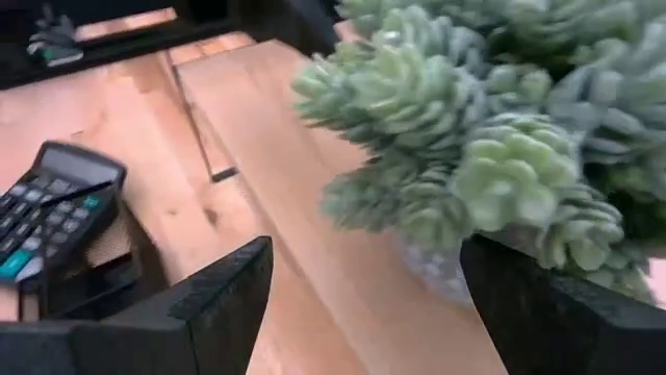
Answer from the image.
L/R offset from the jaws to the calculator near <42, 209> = Left: 12.3 inches.
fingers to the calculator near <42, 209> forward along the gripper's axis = 8.5 inches.
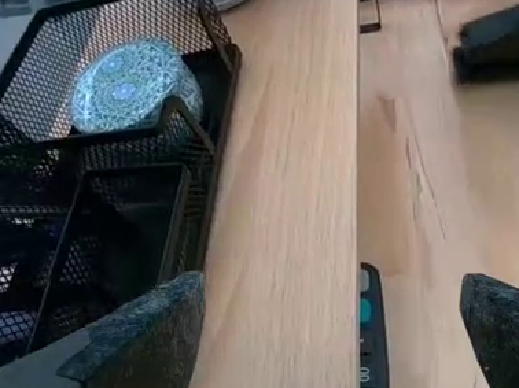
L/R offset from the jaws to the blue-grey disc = Left: 3.4 inches.
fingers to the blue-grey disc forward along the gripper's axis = 4.7 inches.
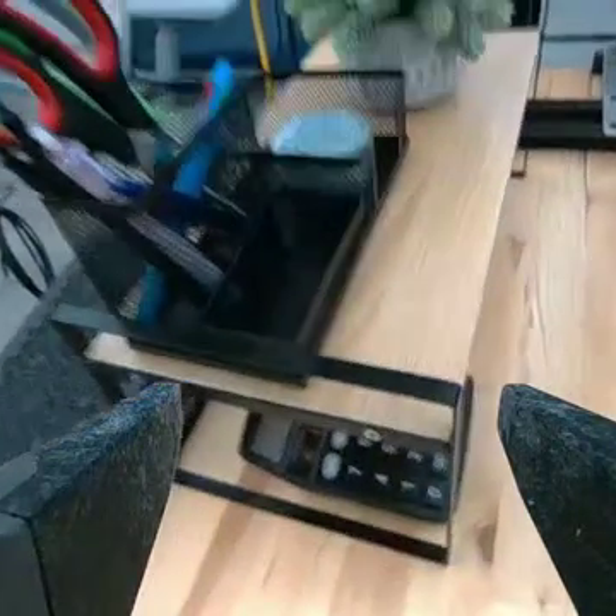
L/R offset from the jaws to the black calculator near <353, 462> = Right: 1.1 inches.
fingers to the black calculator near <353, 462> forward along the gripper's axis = 8.3 inches.
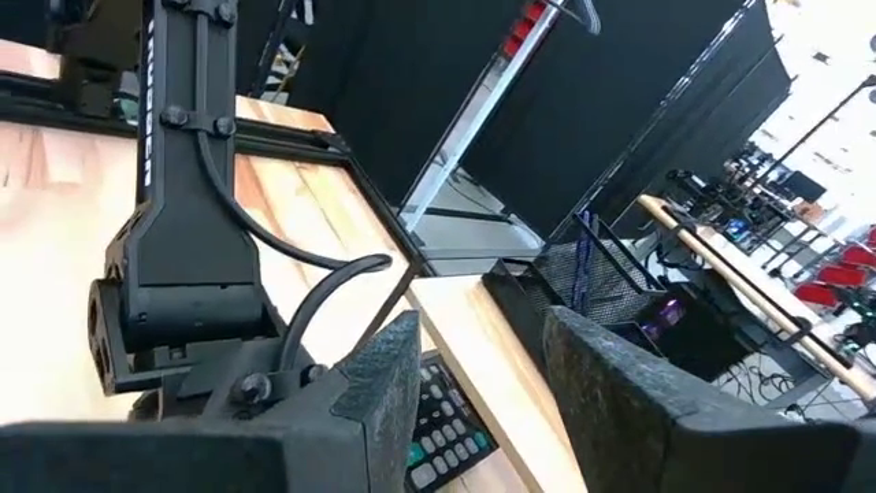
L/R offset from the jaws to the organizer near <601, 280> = Right: 5.8 inches.
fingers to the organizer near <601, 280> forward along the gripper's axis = 11.7 inches.
